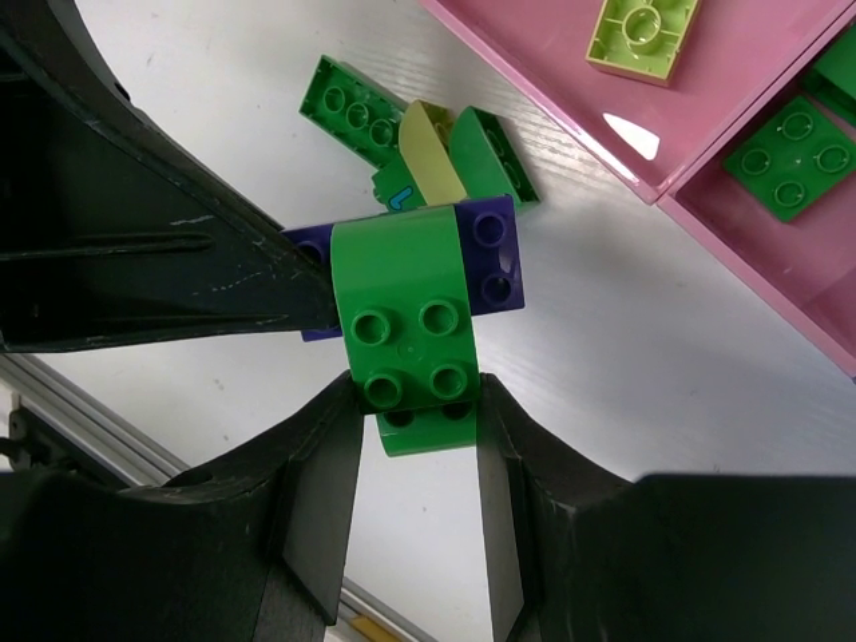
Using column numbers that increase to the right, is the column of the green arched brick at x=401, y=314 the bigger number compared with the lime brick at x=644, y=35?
no
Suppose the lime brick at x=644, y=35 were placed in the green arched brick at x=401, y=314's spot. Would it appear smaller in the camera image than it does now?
no
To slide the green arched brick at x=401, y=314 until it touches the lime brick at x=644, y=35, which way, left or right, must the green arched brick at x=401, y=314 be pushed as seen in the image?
right
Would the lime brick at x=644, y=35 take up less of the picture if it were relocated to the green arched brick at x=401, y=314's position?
no
